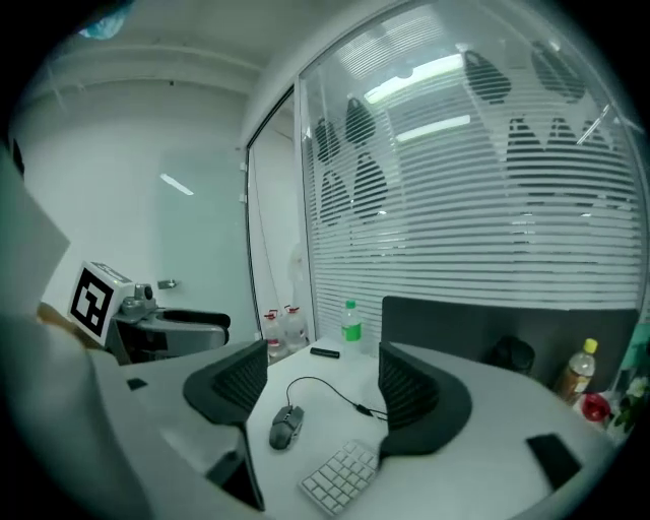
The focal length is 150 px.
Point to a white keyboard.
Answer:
(340, 480)

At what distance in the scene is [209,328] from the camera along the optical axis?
12.6 centimetres

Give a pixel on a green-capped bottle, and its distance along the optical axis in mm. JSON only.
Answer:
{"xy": [352, 324], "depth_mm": 432}

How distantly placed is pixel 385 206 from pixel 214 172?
1515mm

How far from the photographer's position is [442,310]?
31.5cm

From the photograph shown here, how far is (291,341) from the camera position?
1.66 meters

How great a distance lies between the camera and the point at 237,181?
1233mm

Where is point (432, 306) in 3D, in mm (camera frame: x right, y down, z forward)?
(269, 103, 333)

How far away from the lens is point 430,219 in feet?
1.25

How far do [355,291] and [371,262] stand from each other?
0.421ft

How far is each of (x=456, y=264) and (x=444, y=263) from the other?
0.03 metres

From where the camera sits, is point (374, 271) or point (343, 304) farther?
point (343, 304)

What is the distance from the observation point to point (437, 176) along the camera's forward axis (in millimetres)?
348

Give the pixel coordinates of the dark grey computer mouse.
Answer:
[286,428]

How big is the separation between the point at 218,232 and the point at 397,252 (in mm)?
1389

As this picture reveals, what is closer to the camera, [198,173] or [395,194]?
[395,194]

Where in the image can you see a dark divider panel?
(477, 330)

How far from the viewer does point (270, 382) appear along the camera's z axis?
1.329ft

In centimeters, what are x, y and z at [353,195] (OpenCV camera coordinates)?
(11.1, -26.8, 55.4)

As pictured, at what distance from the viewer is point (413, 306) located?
0.37 meters

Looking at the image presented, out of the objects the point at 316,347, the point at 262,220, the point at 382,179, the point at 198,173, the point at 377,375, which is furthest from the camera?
the point at 262,220
